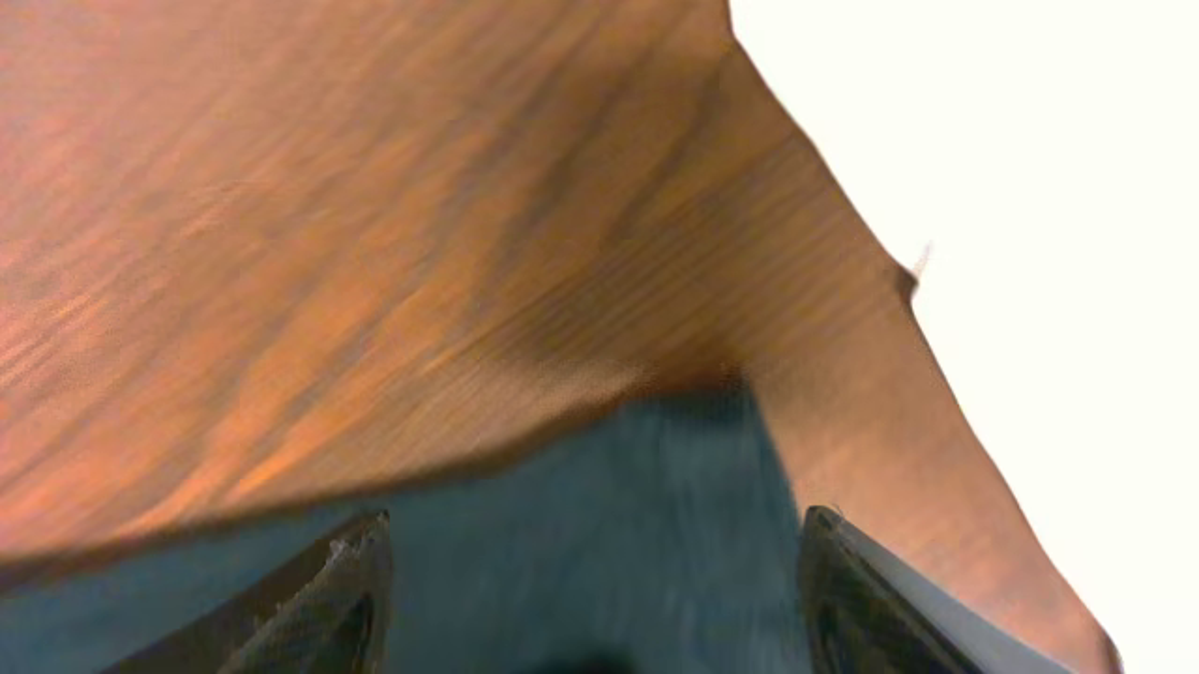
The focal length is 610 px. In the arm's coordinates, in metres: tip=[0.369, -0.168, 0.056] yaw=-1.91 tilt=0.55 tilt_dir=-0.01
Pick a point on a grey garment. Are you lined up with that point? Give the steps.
Grey garment: pixel (606, 558)
Going straight down, the gripper lands at: (644, 486)
Offset right in the picture: about -0.011 m
Offset up in the picture: about -0.020 m
Picture right, in the arm's axes = (cos(yaw), sin(yaw)) = (cos(-1.91), sin(-1.91)) = (-0.333, -0.943)
Picture up, in the arm's axes = (-sin(yaw), cos(yaw)) = (0.943, -0.333)
Move = offset right * picture right + offset up * picture up = -0.011 * (-0.333, -0.943) + (-0.020) * (0.943, -0.333) = (-0.015, 0.017) m
Target = tip + move = (0.369, -0.168) + (-0.015, 0.017) = (0.354, -0.151) m
Length of the move = sqrt((-0.015)^2 + 0.017^2) = 0.023 m
Lined up (within 0.02 m)? 0.023 >= 0.02, so no
